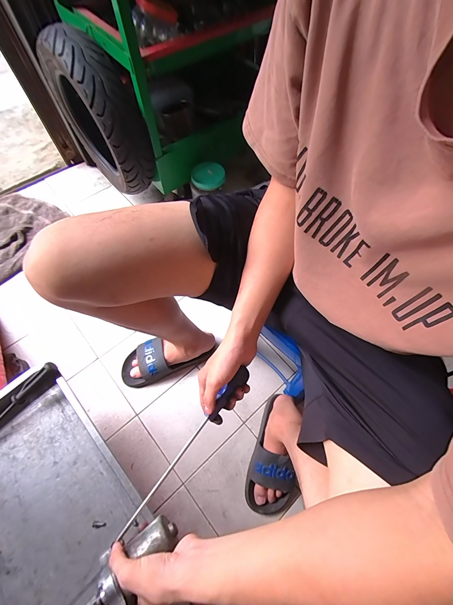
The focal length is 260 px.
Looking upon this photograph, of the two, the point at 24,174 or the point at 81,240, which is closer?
the point at 81,240

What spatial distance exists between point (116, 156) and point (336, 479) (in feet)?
2.661

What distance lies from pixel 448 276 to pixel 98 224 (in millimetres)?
367

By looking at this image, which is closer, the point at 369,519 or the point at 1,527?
the point at 369,519

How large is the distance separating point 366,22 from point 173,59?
27.19 inches

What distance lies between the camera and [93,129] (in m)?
0.770

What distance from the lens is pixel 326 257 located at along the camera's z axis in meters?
0.321

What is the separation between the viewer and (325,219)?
296mm

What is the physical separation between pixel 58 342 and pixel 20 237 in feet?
1.349

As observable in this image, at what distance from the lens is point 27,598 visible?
1.320 ft

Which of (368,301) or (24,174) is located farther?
(24,174)

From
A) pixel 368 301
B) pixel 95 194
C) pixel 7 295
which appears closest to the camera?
pixel 368 301

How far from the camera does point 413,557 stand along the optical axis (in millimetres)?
189

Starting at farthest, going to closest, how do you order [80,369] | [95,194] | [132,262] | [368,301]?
[95,194], [80,369], [132,262], [368,301]

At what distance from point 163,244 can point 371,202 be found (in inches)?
9.58

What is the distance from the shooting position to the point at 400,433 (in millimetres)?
280

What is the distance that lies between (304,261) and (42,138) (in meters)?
1.453

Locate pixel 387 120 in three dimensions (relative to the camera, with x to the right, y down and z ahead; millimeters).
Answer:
(127, -144, 206)

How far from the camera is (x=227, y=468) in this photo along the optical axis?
2.097 feet

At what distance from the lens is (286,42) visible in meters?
0.236

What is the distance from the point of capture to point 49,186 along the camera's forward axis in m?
1.032

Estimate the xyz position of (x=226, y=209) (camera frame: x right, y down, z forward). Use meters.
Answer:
(0.000, -0.142, 0.398)

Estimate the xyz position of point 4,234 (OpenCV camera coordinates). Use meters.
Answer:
(-0.760, -0.233, 0.894)
